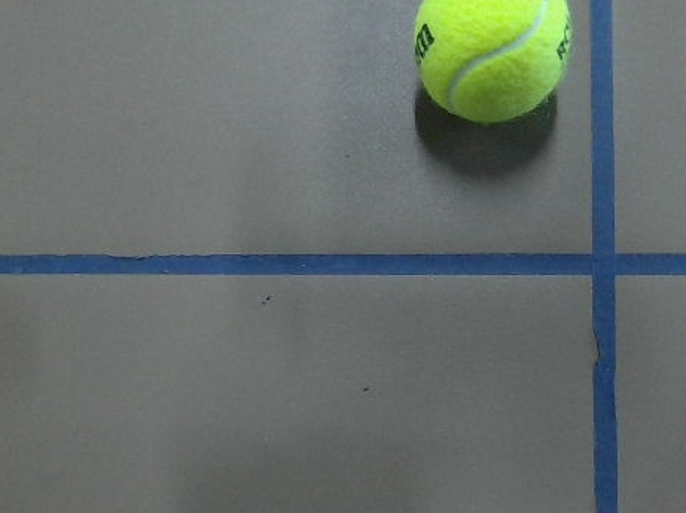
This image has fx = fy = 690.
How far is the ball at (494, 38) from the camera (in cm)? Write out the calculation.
Actual size ≈ 6.2 cm
Edges: (415, 38), (569, 38)
Apparent size = 569 - 415 = 154 px
Distance from the camera = focal length × actual size / apparent size = 690 × 6.2 / 154 = 27.8 cm
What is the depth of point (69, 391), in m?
0.347
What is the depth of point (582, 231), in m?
0.322
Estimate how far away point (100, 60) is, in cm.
35.9
